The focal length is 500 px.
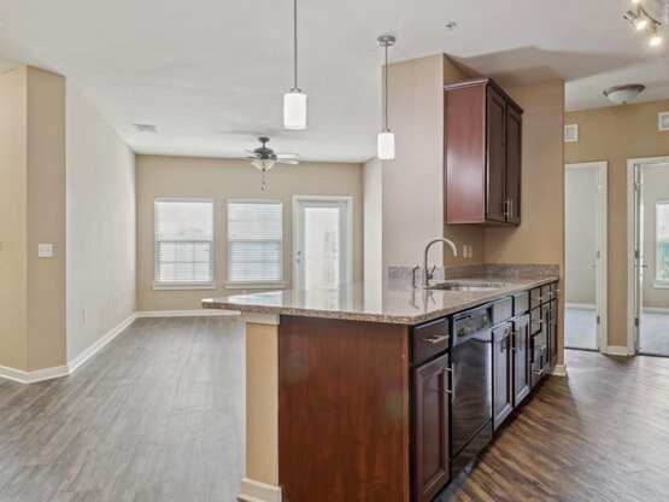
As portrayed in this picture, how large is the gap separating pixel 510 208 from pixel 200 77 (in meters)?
3.03

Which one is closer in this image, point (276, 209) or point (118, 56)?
point (118, 56)

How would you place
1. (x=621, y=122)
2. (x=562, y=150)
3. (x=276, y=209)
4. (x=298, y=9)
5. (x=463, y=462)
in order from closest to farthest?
(x=463, y=462) → (x=298, y=9) → (x=562, y=150) → (x=621, y=122) → (x=276, y=209)

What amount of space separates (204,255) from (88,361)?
370cm

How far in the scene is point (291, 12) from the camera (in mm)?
3282

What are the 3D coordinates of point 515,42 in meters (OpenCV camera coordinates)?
(1.37, -1.58, 3.83)

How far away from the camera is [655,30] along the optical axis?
339cm

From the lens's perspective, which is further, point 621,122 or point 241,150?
point 241,150

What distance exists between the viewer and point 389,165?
13.5 feet

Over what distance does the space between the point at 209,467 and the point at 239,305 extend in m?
1.01

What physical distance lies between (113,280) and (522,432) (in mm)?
5250

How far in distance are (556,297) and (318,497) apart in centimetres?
318

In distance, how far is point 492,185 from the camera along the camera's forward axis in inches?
155

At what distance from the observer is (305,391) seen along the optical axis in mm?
2083

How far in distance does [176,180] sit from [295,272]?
2.58 meters

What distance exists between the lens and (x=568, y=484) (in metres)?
2.44

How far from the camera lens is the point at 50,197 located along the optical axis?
434 cm

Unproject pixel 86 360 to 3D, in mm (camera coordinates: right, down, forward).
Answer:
(-2501, 1097, 4908)

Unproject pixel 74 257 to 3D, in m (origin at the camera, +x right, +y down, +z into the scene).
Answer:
(-2.53, 0.06, 4.73)

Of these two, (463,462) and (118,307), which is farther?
(118,307)

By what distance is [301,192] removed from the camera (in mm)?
8797

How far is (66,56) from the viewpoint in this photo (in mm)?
3989

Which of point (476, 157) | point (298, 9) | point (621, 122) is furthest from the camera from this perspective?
point (621, 122)
